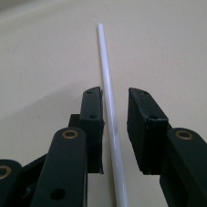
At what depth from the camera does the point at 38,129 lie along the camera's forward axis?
110 millimetres

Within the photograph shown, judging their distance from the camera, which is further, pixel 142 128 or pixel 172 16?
pixel 172 16

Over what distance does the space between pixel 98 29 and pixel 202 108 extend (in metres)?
0.095

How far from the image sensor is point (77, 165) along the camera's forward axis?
5.3cm

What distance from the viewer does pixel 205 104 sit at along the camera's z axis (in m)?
0.150

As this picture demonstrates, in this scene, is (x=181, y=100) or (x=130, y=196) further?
(x=181, y=100)

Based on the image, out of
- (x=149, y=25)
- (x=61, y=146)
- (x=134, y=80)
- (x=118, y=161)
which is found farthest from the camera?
(x=149, y=25)

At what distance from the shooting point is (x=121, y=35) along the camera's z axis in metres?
0.149

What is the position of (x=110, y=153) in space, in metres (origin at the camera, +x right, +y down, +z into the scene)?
(0.004, 0.027, 0.106)

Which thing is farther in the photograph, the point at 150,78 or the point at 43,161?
the point at 150,78

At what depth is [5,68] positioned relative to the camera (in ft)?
0.378

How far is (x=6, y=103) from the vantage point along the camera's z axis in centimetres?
10.9

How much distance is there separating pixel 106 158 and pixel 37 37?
0.088 m

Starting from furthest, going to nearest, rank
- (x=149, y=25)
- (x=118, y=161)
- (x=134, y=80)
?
(x=149, y=25)
(x=134, y=80)
(x=118, y=161)

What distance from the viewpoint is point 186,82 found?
152 millimetres

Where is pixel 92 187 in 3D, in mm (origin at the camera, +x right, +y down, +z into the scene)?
(-6, 44, 103)

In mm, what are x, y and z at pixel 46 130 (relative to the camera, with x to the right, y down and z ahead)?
(-32, 16, 111)

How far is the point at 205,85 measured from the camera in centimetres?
15.6

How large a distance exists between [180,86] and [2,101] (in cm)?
12.1

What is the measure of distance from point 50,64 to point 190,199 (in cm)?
10.4

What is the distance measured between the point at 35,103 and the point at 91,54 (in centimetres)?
5.2

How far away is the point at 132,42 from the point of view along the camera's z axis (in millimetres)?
150

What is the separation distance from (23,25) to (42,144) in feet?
0.260
